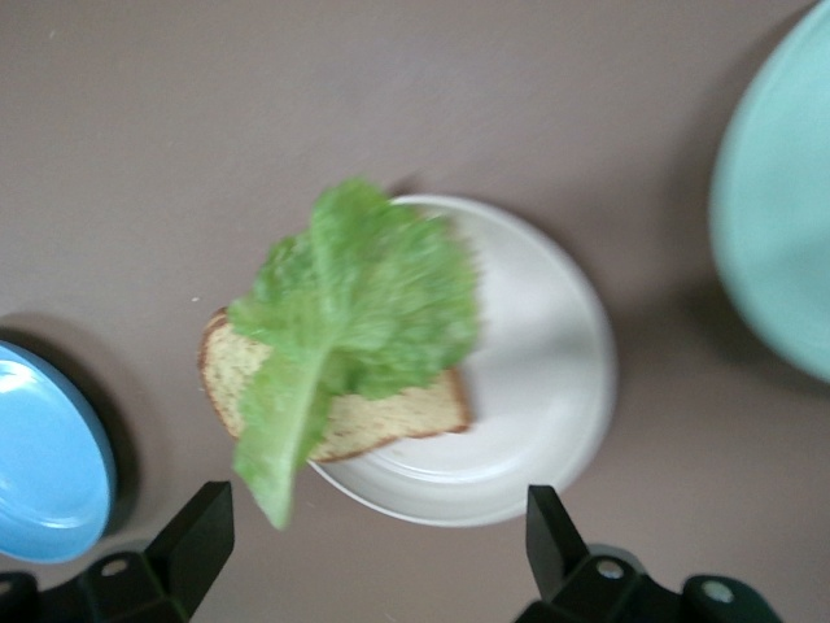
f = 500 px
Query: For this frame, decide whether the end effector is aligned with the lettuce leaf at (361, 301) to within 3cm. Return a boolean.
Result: false
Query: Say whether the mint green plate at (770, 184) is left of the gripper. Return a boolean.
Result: false
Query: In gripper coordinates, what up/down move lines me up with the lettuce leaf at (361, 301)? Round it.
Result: It's 6cm up in the gripper's frame.
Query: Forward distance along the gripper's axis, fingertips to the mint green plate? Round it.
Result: Close to 8cm.
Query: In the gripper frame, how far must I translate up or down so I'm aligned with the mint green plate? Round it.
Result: That's 11cm up, gripper frame.
